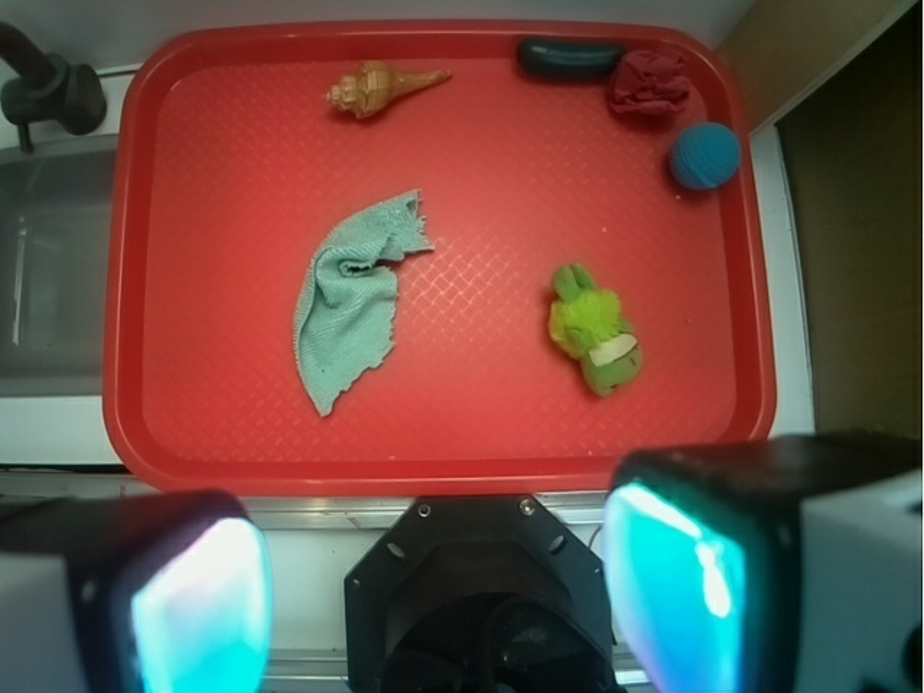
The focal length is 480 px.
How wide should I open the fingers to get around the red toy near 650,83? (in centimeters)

The span of the red toy near 650,83 from edge to edge is 4.9 cm.

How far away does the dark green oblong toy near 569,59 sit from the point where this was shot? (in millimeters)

From the lens, the dark green oblong toy near 569,59 is about 291 mm away.

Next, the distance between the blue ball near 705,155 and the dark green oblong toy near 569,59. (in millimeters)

The distance separating the blue ball near 705,155 and the dark green oblong toy near 569,59 is roughly 103 mm.

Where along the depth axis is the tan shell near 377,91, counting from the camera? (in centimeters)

In camera coordinates, the tan shell near 377,91 has a depth of 28.5 cm.

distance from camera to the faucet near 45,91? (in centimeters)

The camera sees the faucet near 45,91 at a depth of 26.3 cm.

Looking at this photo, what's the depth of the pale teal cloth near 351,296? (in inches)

The camera is separated from the pale teal cloth near 351,296 by 10.8 in.

